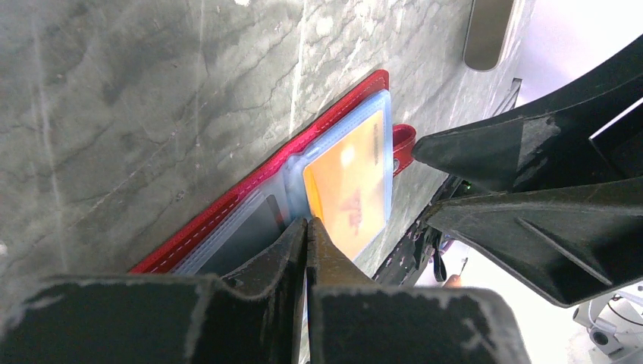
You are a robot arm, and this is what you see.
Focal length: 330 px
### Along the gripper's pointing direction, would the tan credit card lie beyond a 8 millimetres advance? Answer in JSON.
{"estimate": true}

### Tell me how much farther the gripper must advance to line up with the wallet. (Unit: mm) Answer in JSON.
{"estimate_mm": 10}

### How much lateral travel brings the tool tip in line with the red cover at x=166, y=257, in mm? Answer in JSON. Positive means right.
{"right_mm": -41}

